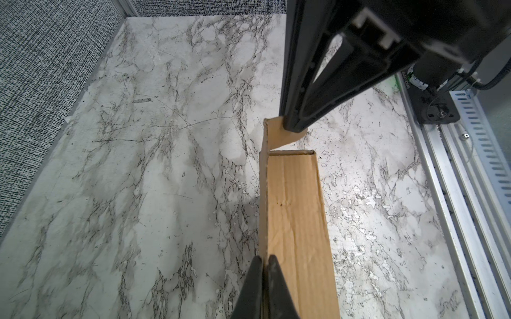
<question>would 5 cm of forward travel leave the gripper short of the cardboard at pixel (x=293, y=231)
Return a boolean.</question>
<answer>false</answer>
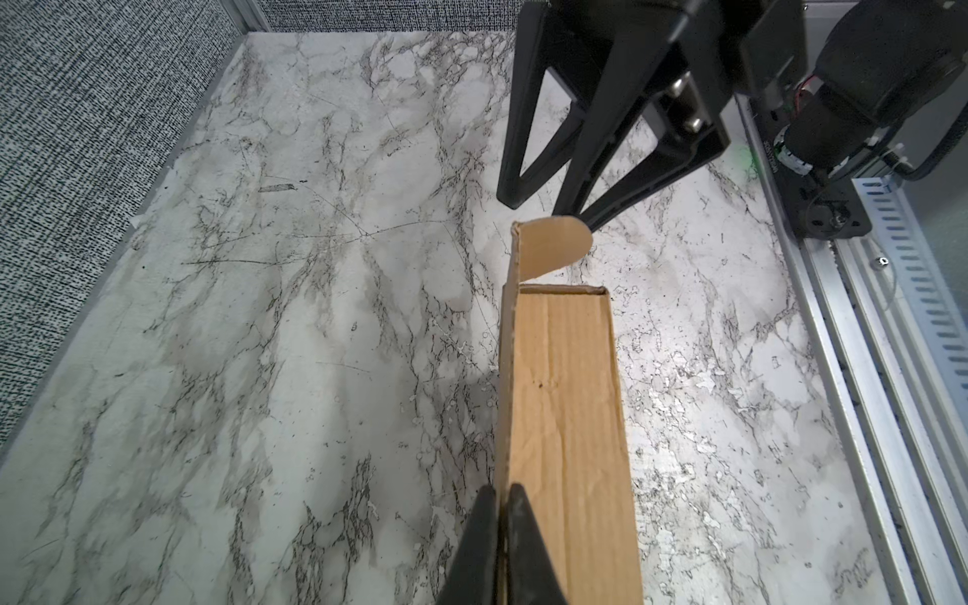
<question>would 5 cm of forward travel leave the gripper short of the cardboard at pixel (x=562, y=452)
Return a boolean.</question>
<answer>false</answer>
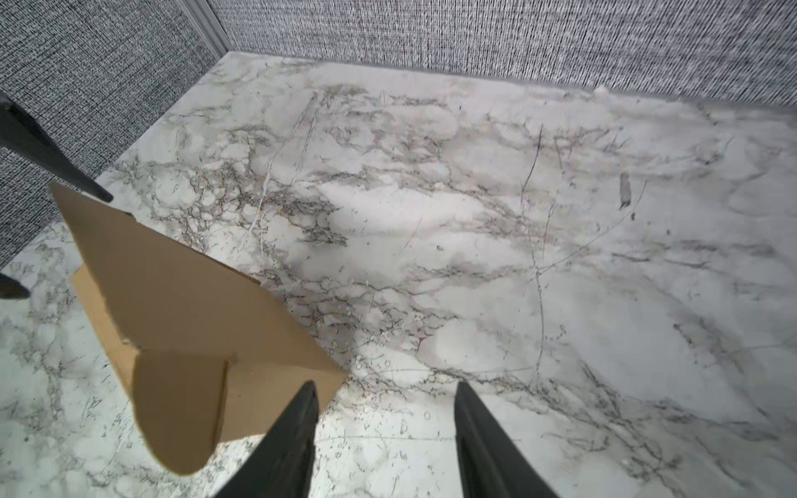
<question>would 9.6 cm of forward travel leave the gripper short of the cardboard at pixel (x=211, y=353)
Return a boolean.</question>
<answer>false</answer>
